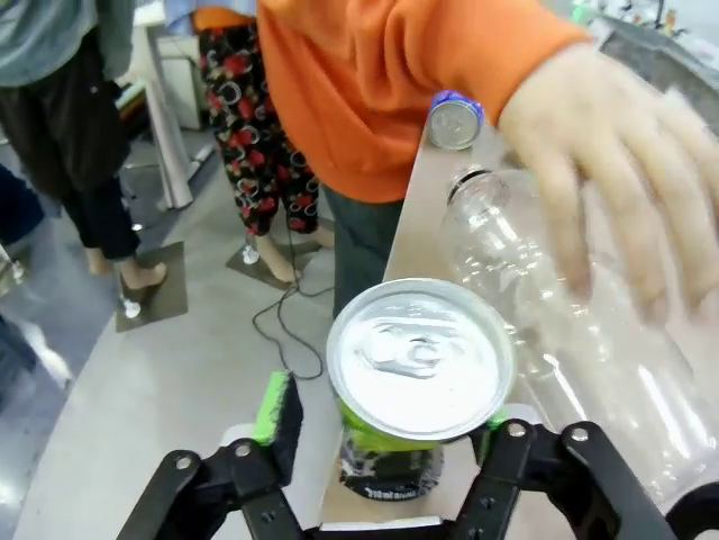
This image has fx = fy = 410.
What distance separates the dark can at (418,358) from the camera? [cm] 11.2
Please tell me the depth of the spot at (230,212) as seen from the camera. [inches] 66.0
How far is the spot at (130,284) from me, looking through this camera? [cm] 132.0
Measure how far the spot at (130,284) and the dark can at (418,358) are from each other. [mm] 1476
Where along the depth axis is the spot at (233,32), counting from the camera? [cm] 75.2
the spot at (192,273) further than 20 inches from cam Yes
